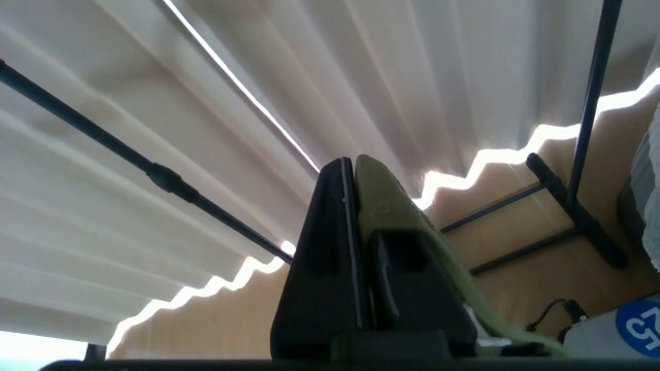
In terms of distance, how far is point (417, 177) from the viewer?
1.19m

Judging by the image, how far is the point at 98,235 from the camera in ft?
3.46

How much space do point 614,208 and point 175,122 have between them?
3.998ft

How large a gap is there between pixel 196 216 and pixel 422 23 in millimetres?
858

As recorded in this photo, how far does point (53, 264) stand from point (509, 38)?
1.52 meters

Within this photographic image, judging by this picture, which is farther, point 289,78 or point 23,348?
point 23,348

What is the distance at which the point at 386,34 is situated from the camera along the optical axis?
2.439 feet

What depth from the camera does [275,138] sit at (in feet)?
2.90

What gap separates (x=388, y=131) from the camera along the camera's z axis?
965 millimetres

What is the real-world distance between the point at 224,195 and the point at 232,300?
2.108ft

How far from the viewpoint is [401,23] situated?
2.367 feet

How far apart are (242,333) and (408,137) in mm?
986

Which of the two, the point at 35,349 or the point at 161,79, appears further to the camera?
the point at 35,349

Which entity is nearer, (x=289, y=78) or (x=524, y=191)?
(x=289, y=78)

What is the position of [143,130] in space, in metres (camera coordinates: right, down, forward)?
(-0.409, -0.122, 0.758)

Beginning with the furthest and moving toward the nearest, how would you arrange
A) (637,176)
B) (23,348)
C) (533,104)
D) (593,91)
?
1. (23,348)
2. (533,104)
3. (637,176)
4. (593,91)

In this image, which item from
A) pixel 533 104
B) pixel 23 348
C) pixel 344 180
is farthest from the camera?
pixel 23 348

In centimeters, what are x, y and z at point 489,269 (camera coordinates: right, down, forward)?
(50.6, 26.4, 104.5)

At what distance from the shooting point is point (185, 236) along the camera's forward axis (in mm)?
1178

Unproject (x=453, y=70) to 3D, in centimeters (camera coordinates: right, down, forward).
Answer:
(32.3, -29.1, 86.0)

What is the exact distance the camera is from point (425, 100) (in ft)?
2.98

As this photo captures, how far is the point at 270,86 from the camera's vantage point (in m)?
0.77

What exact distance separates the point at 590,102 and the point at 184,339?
161.9 cm
